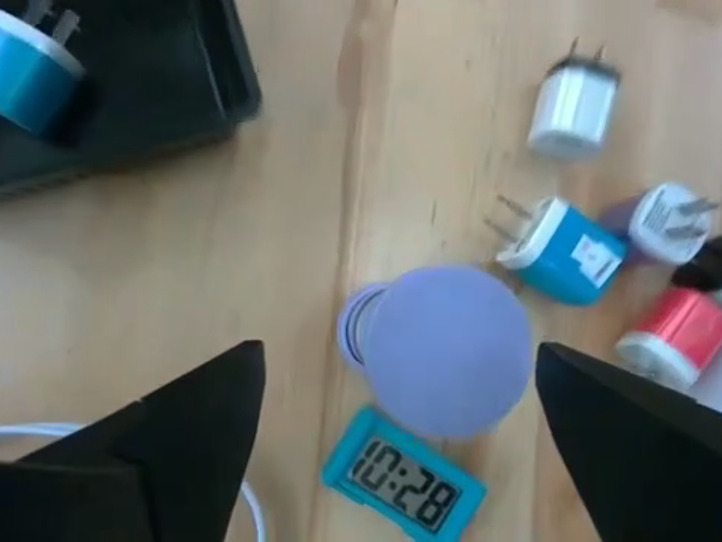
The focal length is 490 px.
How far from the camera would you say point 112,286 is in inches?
8.98

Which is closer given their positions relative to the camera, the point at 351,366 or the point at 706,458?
the point at 706,458

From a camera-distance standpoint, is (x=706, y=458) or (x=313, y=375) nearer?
(x=706, y=458)

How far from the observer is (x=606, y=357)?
246 mm

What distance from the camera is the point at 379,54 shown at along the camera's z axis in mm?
263

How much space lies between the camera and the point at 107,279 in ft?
0.749

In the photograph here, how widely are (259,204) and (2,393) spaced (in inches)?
5.69

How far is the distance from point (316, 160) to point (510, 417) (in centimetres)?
16.3

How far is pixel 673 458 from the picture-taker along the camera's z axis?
0.219 ft

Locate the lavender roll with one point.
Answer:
[452, 351]

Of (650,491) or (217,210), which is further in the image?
(217,210)

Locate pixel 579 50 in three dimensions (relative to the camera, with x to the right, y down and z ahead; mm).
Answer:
(126, -127, 280)

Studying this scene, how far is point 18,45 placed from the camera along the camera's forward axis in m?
0.185

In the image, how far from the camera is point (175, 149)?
0.784ft

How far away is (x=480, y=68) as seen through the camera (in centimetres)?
27.0

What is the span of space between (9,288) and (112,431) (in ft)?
0.670

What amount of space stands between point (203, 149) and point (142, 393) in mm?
121

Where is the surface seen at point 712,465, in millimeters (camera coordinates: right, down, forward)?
(44, 24, 61)
